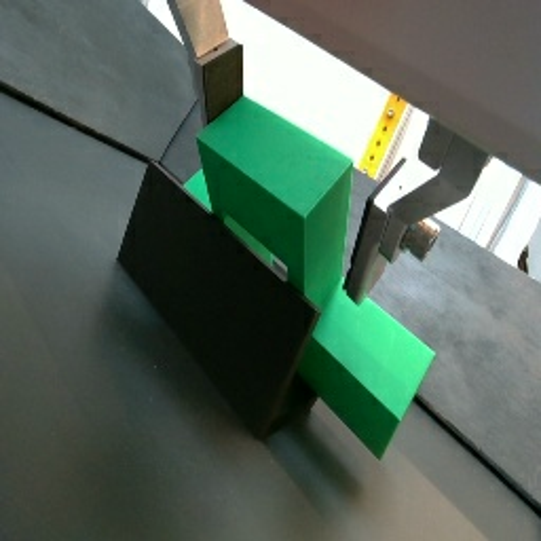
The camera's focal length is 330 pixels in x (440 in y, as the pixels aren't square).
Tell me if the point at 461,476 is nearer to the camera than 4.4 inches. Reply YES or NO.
NO
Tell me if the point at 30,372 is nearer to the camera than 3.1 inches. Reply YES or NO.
NO
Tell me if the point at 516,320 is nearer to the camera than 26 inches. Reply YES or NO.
YES
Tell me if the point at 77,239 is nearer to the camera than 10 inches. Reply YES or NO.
YES
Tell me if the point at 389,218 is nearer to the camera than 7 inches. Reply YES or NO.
YES
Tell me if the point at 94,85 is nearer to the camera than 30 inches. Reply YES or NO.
YES
